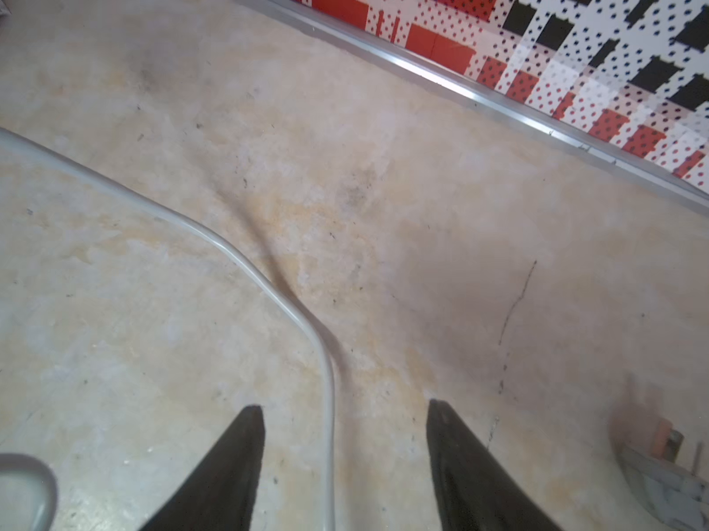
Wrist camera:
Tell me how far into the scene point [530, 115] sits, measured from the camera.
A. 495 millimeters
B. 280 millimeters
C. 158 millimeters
B.
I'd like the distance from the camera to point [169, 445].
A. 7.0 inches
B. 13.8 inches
A.
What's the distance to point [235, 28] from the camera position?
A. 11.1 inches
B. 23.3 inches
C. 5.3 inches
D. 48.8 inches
A.
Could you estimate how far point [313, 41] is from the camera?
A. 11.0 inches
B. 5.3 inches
A.
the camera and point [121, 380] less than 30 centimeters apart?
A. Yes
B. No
A.
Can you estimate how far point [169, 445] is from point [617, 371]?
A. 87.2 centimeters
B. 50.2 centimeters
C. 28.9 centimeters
C.
